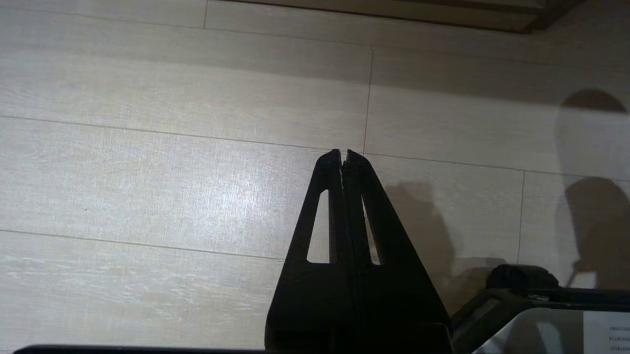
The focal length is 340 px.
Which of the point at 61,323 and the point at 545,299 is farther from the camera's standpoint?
the point at 61,323

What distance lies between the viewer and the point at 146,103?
23.55 inches

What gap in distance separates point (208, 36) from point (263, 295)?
0.466 m

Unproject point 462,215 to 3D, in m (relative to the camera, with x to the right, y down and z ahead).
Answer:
(0.256, 0.067, 0.599)

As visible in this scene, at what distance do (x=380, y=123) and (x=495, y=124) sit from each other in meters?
0.206

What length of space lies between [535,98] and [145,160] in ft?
2.295

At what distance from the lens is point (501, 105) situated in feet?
2.004

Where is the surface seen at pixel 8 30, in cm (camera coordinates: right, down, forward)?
(-54.7, -26.0, 59.9)

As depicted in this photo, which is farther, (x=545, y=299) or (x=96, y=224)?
(x=96, y=224)

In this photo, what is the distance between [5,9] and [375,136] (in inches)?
27.47

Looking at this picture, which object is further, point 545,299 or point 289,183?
point 289,183

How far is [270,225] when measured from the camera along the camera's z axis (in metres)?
0.590

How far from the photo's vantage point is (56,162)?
590 millimetres

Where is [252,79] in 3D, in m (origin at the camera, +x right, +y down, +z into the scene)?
(-0.111, -0.173, 0.604)

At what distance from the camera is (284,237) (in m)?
0.588

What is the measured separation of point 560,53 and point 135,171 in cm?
78.4

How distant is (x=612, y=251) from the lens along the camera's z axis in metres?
0.599

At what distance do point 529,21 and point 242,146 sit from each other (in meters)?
0.535

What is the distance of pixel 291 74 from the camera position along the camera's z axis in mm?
606

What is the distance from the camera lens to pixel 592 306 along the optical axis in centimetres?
34.9

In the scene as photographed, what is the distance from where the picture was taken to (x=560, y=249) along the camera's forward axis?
1.960 ft
